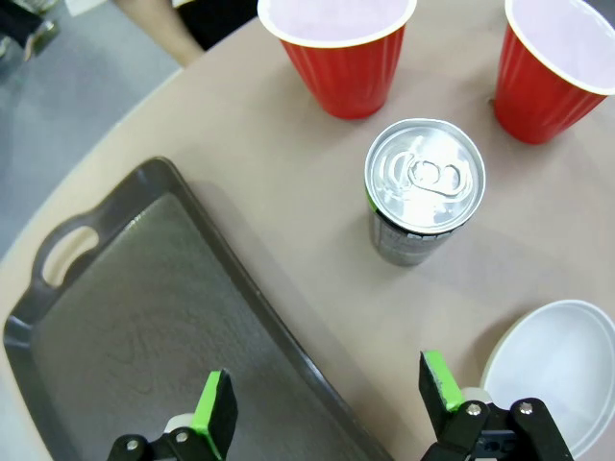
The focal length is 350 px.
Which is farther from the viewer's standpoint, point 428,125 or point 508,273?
point 508,273

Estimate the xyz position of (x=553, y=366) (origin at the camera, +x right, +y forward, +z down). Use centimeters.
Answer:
(18.7, 21.6, 9.2)

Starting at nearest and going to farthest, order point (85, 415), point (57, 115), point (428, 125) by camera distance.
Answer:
point (428, 125)
point (85, 415)
point (57, 115)

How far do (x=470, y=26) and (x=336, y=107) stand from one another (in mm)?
176

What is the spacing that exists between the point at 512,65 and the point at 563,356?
218mm

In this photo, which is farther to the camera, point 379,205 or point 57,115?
point 57,115

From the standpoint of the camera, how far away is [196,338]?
249 mm

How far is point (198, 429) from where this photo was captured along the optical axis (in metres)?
0.091

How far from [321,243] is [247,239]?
57mm

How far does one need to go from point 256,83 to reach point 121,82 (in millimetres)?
1242

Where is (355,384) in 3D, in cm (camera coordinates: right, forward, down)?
(2.9, 23.7, 9.8)

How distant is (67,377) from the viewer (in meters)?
0.259

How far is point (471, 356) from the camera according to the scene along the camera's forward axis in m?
0.229

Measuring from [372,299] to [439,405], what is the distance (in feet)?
0.476

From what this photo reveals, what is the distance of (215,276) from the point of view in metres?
0.254

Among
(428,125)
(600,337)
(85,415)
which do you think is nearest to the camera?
(428,125)

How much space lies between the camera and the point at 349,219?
0.829 ft

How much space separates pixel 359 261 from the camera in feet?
0.812

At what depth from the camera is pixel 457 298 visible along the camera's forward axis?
23.6cm

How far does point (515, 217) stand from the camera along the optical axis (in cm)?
23.8

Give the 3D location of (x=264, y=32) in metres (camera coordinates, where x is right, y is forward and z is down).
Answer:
(-0.048, 0.286, -0.209)

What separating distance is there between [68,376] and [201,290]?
176mm

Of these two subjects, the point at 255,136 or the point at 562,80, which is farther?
the point at 255,136
